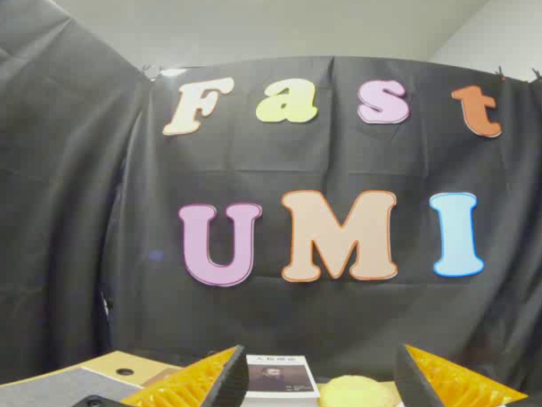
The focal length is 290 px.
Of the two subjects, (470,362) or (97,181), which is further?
(97,181)

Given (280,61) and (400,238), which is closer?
(400,238)

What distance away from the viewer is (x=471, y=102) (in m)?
0.890

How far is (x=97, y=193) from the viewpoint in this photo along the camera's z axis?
1.017 metres

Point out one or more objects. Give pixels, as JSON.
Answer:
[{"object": "grey sheet", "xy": [44, 400]}]

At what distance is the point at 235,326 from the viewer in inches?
34.47

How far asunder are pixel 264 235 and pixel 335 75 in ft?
2.509

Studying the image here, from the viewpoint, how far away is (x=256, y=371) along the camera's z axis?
1.772 ft

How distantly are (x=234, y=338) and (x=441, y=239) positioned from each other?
768mm

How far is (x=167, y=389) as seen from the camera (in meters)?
0.087

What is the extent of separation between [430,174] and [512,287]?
1.736 feet

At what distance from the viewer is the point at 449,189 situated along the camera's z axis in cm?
83.5

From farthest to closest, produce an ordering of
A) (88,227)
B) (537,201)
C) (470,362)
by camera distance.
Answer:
1. (88,227)
2. (537,201)
3. (470,362)

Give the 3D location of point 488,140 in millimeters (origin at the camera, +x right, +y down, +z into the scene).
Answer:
(778, -300, 840)

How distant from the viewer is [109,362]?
0.674 meters

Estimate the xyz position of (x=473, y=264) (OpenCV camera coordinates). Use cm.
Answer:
(63.1, 20.8, 73.9)

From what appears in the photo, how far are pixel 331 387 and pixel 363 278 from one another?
42.6cm

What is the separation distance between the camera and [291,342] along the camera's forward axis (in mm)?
826
